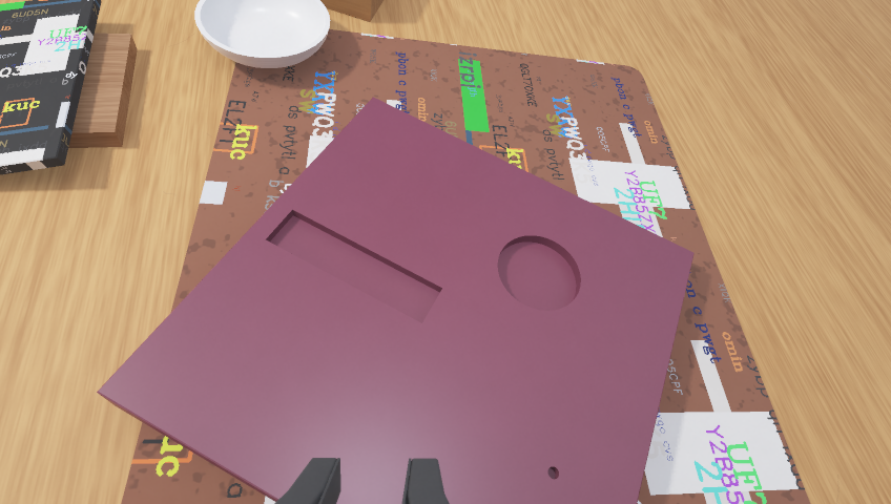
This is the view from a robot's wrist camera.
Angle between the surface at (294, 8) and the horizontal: 49°
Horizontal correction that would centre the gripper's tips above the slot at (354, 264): 99 mm
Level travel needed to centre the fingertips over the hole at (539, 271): 129 mm
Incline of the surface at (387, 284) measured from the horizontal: 0°
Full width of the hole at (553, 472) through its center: 5 mm
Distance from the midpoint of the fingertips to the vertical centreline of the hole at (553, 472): 73 mm
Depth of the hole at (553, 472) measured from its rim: 4 mm
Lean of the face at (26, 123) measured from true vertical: 80°
